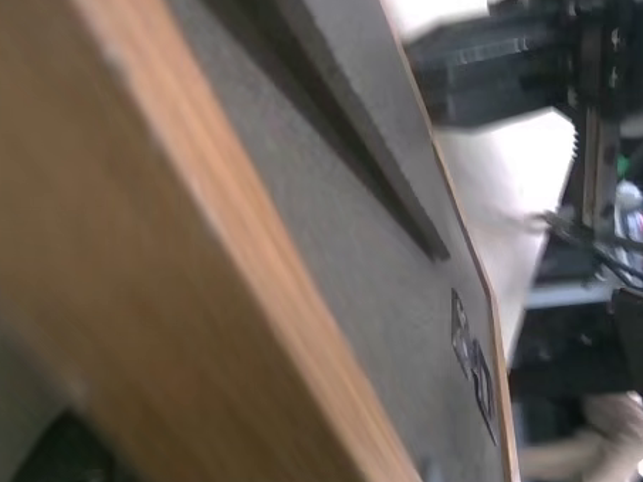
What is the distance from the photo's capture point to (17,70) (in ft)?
0.18

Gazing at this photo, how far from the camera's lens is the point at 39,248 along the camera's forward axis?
0.200ft

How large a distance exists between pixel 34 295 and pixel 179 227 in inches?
0.75

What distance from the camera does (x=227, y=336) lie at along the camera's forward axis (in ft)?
0.19

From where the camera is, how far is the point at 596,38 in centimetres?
15.7

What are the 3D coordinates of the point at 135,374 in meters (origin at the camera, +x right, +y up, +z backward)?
(-0.020, -0.015, -0.061)

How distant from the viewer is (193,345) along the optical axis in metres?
0.06

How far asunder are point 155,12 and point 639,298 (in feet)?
0.25

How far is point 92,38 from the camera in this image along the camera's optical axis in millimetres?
54

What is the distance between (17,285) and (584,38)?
0.16 metres

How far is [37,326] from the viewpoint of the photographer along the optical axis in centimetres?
6.3

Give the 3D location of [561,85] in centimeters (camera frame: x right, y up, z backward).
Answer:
(7.6, 4.9, -17.4)

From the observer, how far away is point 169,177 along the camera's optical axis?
0.06m

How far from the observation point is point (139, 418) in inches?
2.44

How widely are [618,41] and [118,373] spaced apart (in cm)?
15.5

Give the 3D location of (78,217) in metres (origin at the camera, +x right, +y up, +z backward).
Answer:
(-0.025, 0.002, -0.059)
